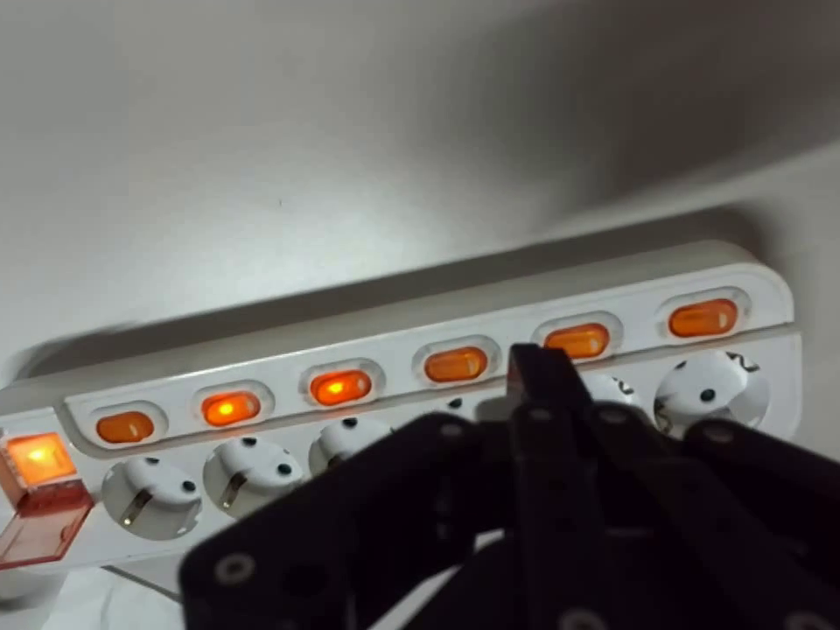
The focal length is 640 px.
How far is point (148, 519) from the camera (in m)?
0.261
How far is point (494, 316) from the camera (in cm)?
22.0
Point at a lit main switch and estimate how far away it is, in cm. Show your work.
Position in the image: (39, 459)
Endpoints: (14, 465), (66, 450)
Apparent size = √((66 − 14)² + (465 − 450)²) = 54 px
Physical size ≈ 2.2 cm
Depth = focal length × physical size / apparent size = 640 × 2.2 / 54 = 26.1 cm
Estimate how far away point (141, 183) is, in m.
0.240
